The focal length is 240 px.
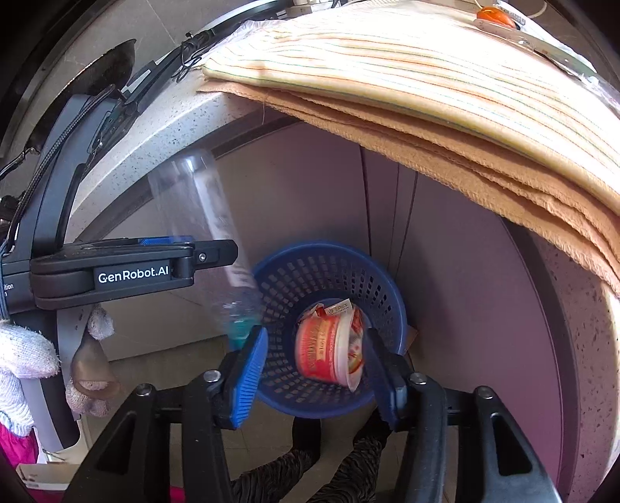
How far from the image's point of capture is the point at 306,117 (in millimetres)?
131

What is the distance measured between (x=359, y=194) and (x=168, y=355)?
1061mm

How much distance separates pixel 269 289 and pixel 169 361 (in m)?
0.864

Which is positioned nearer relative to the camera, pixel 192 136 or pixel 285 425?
pixel 192 136

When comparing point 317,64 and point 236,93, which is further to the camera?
point 236,93

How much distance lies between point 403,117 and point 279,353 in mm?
448

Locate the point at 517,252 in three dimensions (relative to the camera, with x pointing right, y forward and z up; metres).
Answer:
(0.141, 0.119, 0.010)

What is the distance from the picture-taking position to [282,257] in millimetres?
368

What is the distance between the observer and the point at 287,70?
0.375 ft

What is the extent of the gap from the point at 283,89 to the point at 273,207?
0.198 m

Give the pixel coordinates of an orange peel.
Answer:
[490, 15]

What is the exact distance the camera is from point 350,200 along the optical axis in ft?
1.123

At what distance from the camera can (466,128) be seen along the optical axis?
0.234ft

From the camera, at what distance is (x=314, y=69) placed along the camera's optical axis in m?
0.107

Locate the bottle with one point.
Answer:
(203,205)

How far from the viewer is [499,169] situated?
0.222 feet

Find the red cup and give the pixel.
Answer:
(329, 348)

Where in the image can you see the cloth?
(407, 65)

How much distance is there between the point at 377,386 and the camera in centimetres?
7.8

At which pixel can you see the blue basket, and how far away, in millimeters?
(305, 279), 429 millimeters

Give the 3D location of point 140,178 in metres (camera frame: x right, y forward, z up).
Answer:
(-0.187, 0.199, 0.097)

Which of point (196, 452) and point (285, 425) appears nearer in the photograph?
point (196, 452)
